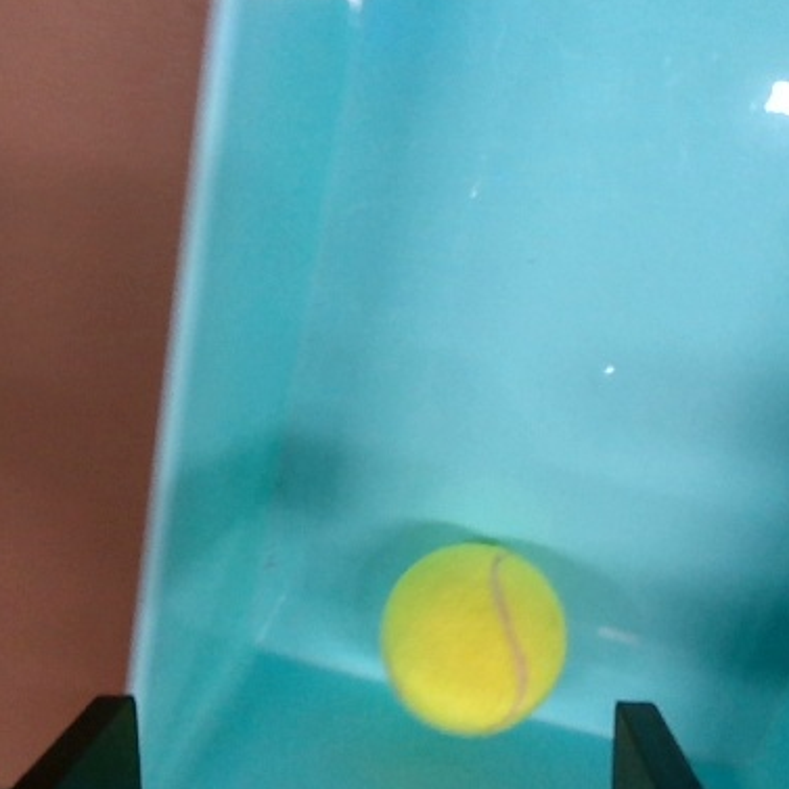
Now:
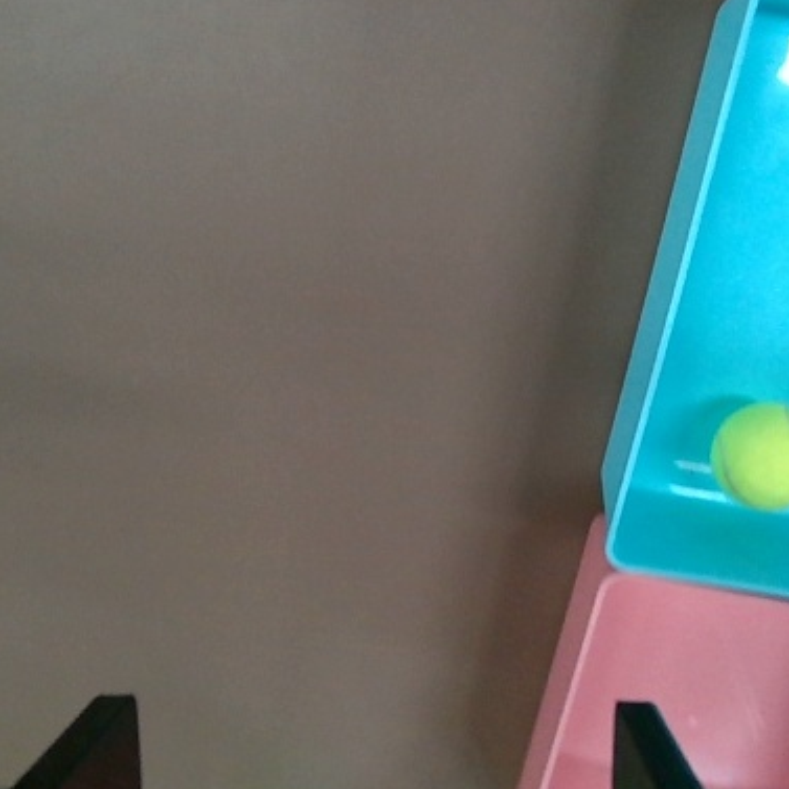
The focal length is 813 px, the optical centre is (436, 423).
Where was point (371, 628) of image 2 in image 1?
out of view
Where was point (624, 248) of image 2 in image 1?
hidden
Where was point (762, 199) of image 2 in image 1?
[483, 202]
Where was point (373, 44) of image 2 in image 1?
out of view
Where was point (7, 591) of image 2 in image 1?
out of view
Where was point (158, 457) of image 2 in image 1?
out of view
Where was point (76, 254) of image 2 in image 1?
out of view
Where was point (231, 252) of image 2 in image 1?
out of view
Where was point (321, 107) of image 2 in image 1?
out of view
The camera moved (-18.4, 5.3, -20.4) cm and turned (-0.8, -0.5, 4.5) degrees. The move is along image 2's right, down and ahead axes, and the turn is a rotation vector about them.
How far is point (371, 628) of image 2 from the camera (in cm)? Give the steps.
Match in image 1: out of view, so can't triangulate
Estimated depth ≈ 59.7 cm
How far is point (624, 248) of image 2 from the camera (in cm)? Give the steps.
Match in image 1: hidden, so can't triangulate
Estimated depth ≈ 49.7 cm
